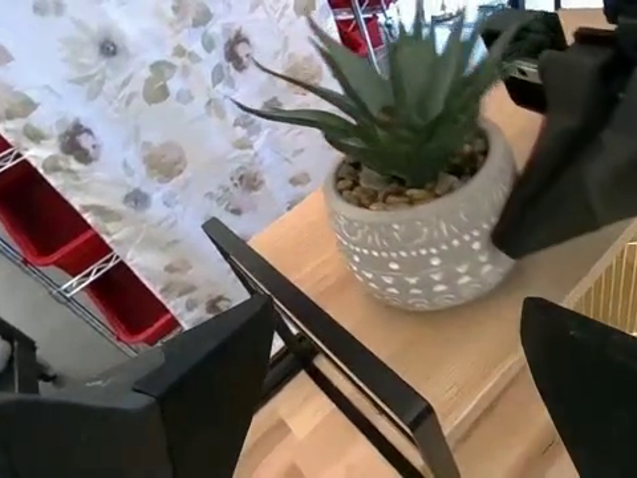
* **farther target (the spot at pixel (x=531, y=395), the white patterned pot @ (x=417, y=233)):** The spot at pixel (x=531, y=395)
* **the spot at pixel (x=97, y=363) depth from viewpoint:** 186.4 cm
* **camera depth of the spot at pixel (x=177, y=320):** 144.4 cm
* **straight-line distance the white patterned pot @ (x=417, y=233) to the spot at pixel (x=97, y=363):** 201.1 cm
